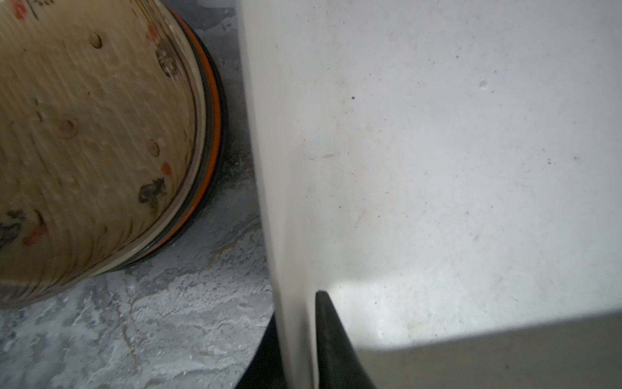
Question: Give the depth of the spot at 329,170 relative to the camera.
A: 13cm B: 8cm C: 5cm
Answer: A

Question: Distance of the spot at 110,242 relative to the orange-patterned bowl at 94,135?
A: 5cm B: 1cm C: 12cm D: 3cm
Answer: A

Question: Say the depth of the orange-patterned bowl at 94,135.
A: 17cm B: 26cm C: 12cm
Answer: C

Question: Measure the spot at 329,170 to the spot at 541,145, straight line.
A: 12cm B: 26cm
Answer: A

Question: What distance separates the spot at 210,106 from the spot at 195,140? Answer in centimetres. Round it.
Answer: 2cm

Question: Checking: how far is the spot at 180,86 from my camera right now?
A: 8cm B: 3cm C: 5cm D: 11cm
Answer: D

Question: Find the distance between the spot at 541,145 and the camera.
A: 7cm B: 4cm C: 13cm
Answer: C

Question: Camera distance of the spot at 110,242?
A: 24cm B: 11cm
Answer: B

